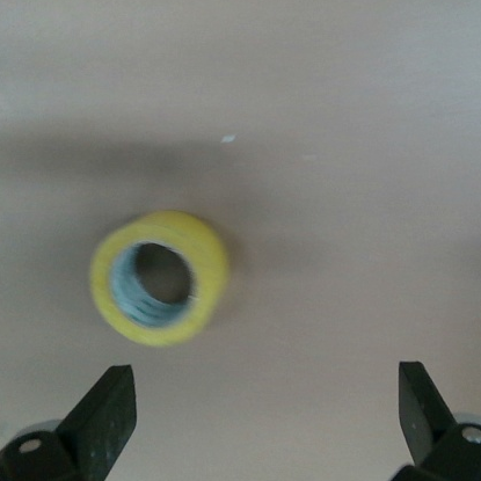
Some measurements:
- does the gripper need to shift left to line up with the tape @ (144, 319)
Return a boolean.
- true
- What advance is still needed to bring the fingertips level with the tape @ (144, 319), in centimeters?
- approx. 20.5 centimeters
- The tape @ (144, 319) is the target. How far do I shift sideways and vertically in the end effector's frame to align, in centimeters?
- left: 11.5 centimeters / down: 5.7 centimeters
